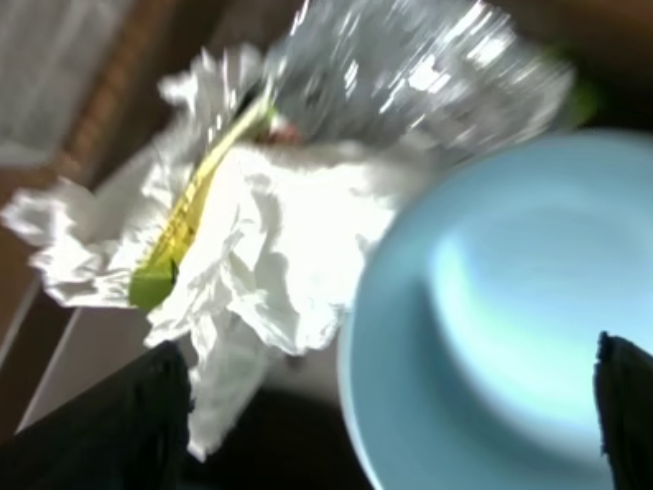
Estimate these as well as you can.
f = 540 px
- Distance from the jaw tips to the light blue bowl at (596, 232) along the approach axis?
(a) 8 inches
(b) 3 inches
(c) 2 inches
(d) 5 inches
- b
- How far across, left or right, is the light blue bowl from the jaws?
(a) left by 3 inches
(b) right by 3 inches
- b
